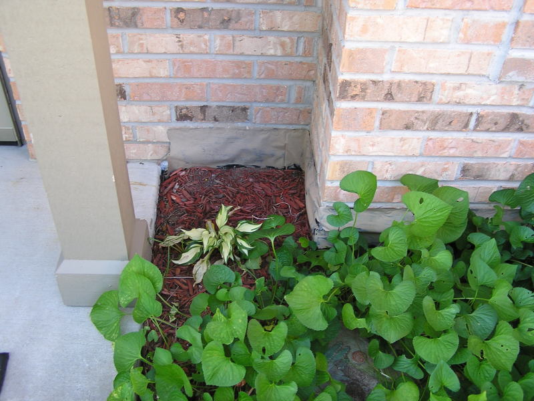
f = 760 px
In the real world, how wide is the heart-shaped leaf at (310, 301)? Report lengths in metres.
I'd say 0.1 m.
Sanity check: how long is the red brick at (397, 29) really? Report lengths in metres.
Roughly 0.2 m at its longest.
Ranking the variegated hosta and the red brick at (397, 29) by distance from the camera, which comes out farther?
The variegated hosta lies farther out.
